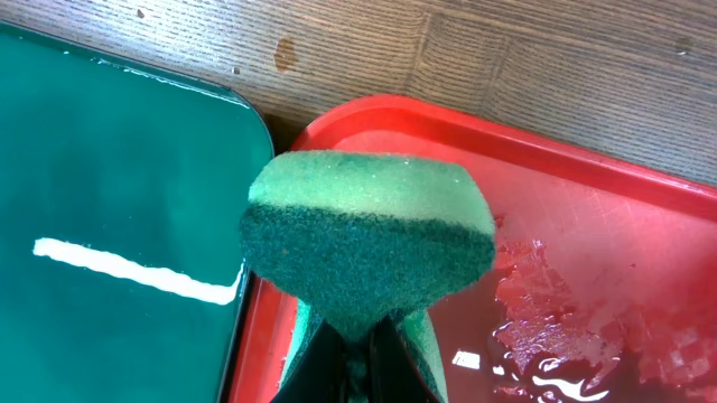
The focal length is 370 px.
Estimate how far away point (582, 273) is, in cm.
19.0
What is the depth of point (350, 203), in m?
0.073
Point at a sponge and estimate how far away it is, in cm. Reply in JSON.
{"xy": [366, 228], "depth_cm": 7.1}
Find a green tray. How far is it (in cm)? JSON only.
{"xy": [136, 144], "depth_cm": 16.3}
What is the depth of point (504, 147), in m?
0.159
